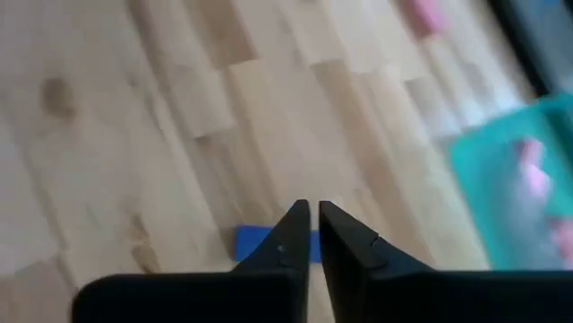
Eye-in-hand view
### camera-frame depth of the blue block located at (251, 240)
About 21.8 cm.

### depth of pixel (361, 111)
About 27.7 cm.

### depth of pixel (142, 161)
About 20.9 cm.

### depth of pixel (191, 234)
About 20.9 cm.

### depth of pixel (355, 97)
About 27.9 cm.

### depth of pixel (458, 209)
About 28.9 cm.

